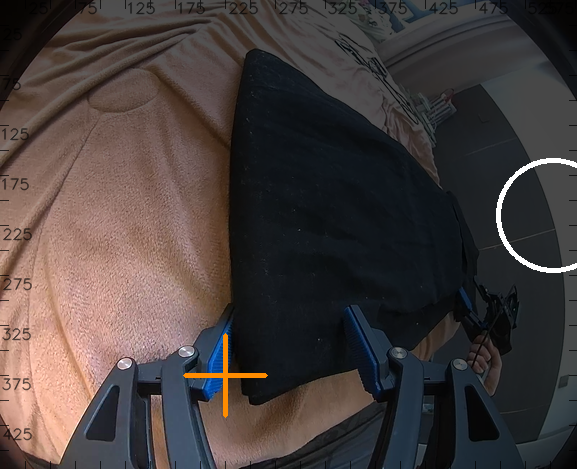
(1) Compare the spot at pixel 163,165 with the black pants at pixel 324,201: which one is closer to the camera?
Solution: The spot at pixel 163,165.
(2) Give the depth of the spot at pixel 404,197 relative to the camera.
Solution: Approx. 26.1 centimetres.
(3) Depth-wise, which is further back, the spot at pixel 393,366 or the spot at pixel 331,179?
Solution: The spot at pixel 331,179.
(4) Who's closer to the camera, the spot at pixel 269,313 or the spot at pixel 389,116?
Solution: The spot at pixel 269,313.
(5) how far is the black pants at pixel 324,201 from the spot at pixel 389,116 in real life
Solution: Approx. 35.2 centimetres.
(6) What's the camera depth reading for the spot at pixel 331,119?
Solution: Approx. 19.4 centimetres.
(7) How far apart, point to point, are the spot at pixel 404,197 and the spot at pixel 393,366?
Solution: Approx. 25.0 centimetres.
